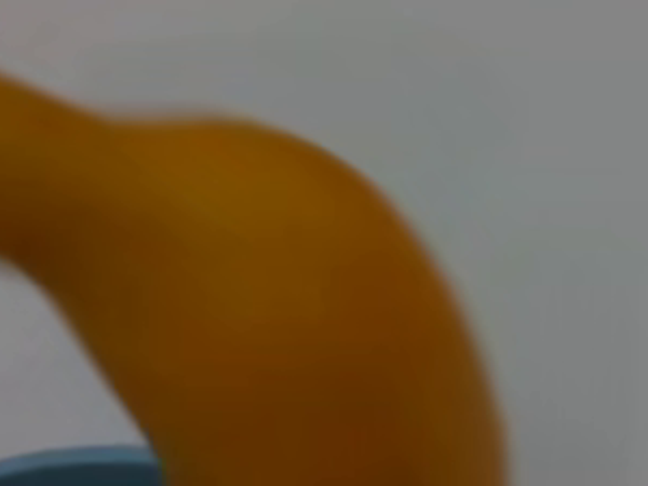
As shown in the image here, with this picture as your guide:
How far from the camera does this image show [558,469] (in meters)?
0.257

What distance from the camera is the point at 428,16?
0.335m

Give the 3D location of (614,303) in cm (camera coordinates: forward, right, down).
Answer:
(27.7, 6.1, 1.3)

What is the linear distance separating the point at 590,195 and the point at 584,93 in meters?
0.030

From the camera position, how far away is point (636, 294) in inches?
10.91

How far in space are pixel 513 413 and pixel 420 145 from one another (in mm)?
75

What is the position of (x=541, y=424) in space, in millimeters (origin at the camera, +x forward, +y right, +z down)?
(263, 43, 36)

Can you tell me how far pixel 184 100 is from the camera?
0.332m

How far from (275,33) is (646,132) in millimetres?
99

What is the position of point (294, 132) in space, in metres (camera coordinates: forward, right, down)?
(0.318, -0.007, -0.027)

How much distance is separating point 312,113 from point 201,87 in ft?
0.104

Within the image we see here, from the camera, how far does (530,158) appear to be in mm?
303

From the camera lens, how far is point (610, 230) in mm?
288

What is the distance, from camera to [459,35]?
0.329 metres

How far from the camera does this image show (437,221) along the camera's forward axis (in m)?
0.297

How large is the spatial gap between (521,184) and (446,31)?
0.053m

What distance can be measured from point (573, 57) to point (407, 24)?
1.70 inches

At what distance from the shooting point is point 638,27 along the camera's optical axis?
32.0 centimetres
